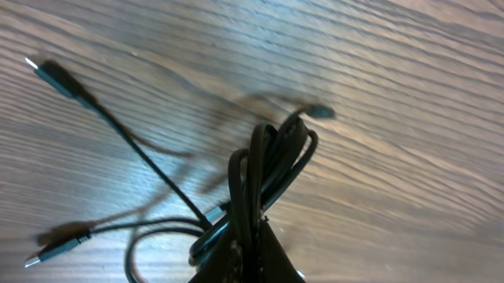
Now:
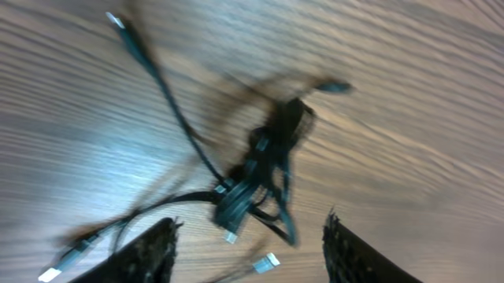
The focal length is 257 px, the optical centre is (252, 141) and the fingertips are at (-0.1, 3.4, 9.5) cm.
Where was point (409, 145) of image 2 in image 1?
[451, 170]
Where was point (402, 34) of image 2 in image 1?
[440, 56]
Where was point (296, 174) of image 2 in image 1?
[327, 196]
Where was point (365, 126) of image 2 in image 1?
[401, 149]
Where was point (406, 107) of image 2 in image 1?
[447, 129]
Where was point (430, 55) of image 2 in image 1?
[473, 76]
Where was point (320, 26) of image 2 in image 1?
[353, 48]
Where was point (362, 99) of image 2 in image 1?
[398, 121]
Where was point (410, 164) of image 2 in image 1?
[452, 190]
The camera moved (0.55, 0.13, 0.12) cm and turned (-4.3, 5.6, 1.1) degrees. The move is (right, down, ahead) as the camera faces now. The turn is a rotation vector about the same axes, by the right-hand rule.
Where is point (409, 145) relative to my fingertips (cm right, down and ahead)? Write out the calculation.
Match in image 1: (451, 170)
Lens distortion: small
Corrected for the turn = (451, 170) rotated by (4.3, -5.6, -1.1) degrees = (413, 146)
Disparity in x = 413 − 409 = 4 px, too small to triangulate
Estimated depth ≈ 27.2 cm
Right of the camera ≈ 16.8 cm
Down from the camera ≈ 0.4 cm
From the fingertips = (right, down, depth) − fingertips = (16.8, 0.4, 27.2) − (-0.1, 3.4, 9.5) = (16.9, -3.0, 17.7) cm
Between the fingers? no
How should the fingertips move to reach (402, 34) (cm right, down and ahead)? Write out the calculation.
Match in image 1: (440, 56)
Lens distortion: small
Corrected for the turn = (440, 56) rotated by (4.3, -5.6, -1.1) degrees = (407, 37)
Disparity in x = 407 − 402 = 5 px, too small to triangulate
Estimated depth ≈ 20.7 cm
Right of the camera = (x − centre x) × depth / focal length = (402 − 252) × 20.7 / 257 = 12.1 cm
Down from the camera = (y − centre y) × depth / focal length = (34 − 141) × 20.7 / 257 = -8.6 cm
From the fingertips = (right, down, depth) − fingertips = (12.1, -8.6, 20.7) − (-0.1, 3.4, 9.5) = (12.2, -12.0, 11.2) cm
Between the fingers? no
